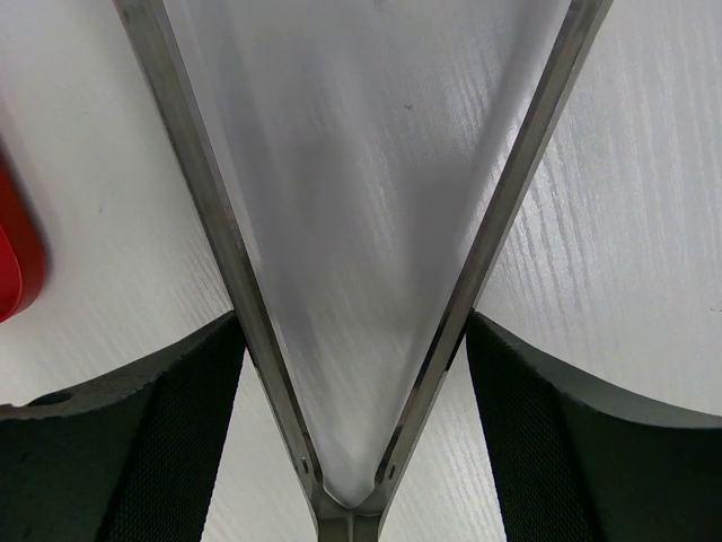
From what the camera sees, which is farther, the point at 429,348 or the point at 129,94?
the point at 429,348

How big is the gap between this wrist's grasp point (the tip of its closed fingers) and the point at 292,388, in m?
0.038

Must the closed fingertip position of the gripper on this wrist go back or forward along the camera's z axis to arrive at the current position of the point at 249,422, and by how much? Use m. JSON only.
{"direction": "forward", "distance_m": 0.022}

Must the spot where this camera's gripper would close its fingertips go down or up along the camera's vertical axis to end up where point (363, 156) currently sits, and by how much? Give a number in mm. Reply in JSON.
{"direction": "up", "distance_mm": 52}

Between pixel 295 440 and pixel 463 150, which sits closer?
pixel 463 150

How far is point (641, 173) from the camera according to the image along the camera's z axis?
0.131 m

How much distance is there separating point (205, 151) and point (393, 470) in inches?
5.42

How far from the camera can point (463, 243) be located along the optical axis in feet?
0.464

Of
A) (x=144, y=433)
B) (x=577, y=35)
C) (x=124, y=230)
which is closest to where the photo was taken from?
(x=144, y=433)

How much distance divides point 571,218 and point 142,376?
0.412 feet

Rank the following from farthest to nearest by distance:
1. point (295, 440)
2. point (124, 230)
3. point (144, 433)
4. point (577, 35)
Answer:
point (295, 440) → point (124, 230) → point (577, 35) → point (144, 433)

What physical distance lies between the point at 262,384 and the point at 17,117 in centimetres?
11.6

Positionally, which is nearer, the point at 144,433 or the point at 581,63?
the point at 144,433

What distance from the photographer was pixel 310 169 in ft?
0.444

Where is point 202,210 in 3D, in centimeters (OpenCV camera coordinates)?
(-5.1, -1.9, 14.0)

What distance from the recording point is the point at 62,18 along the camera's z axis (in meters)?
0.123

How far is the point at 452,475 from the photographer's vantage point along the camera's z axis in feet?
0.579

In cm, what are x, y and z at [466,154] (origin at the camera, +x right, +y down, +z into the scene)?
(3.1, -3.5, 13.1)

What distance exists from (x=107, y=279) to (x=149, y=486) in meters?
0.092

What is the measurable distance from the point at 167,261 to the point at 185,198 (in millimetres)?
24

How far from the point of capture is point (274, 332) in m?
0.156

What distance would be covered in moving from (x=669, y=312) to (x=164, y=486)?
6.19 inches

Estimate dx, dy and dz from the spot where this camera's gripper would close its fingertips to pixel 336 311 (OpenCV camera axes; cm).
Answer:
(-0.6, -0.4, 0.3)

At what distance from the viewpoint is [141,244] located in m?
0.147

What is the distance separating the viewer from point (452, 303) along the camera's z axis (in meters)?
0.149

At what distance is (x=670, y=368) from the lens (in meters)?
0.154

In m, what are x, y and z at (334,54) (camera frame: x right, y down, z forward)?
(-0.008, -0.061, 0.124)
